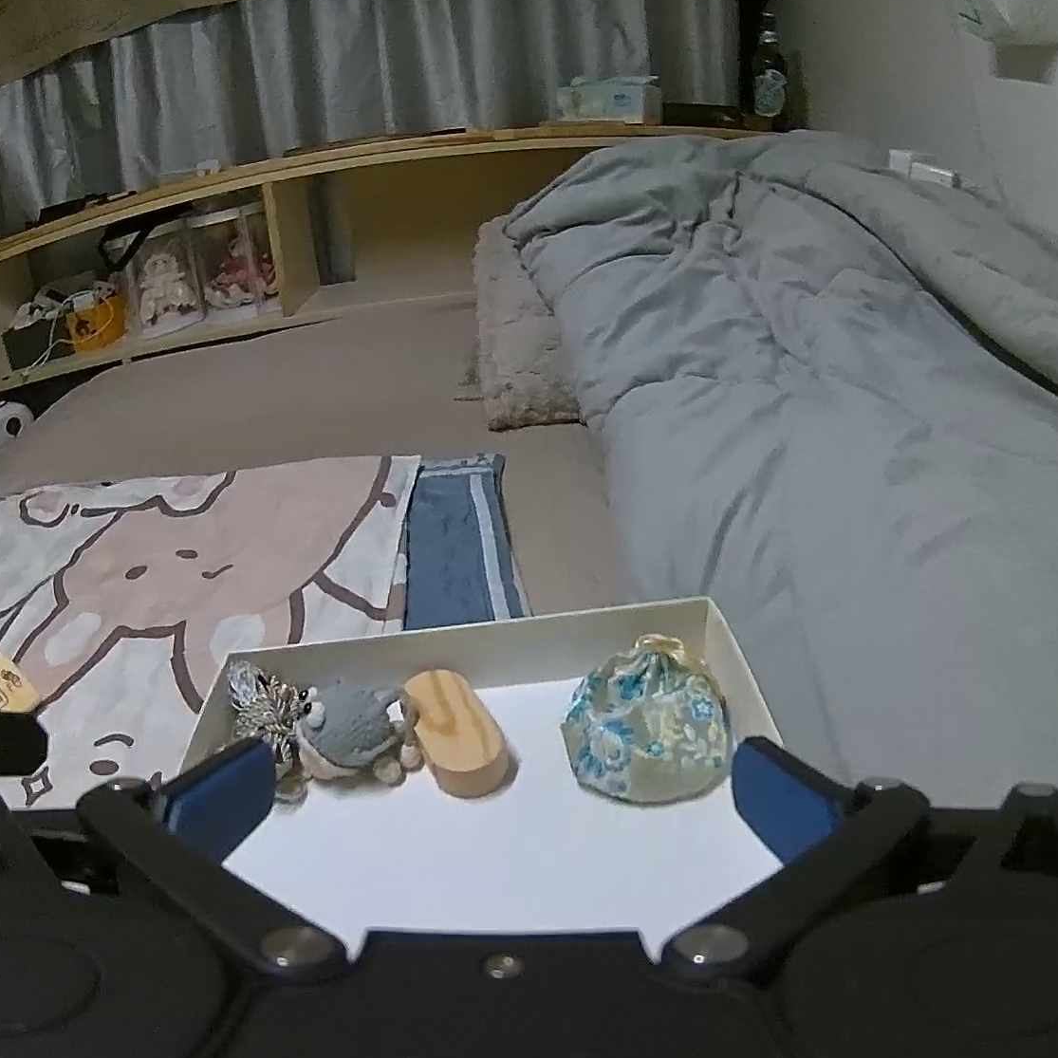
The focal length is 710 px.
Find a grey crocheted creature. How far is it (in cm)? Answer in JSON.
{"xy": [343, 733], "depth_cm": 37.1}
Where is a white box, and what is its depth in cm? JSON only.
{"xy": [544, 854], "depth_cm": 34.1}
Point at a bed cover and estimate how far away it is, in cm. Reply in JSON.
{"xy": [876, 421], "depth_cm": 41.6}
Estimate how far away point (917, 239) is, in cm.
55.3
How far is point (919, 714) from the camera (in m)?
0.27
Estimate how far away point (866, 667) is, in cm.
30.7
